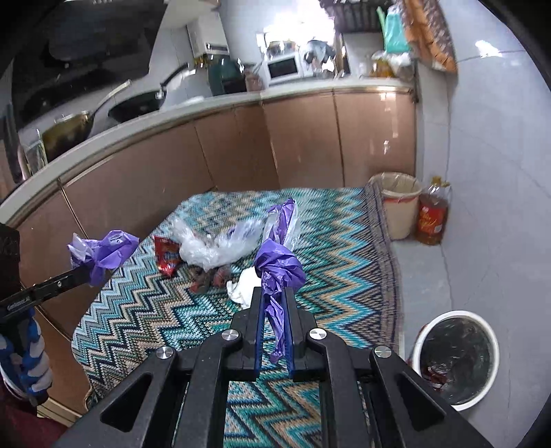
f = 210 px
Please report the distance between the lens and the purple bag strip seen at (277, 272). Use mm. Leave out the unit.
135
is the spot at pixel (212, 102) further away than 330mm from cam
Yes.
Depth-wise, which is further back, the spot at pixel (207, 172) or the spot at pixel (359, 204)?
spot at pixel (207, 172)
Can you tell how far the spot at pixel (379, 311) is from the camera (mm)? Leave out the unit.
228
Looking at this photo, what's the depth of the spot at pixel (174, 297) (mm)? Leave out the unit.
326
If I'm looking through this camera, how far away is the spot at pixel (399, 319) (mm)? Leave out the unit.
216
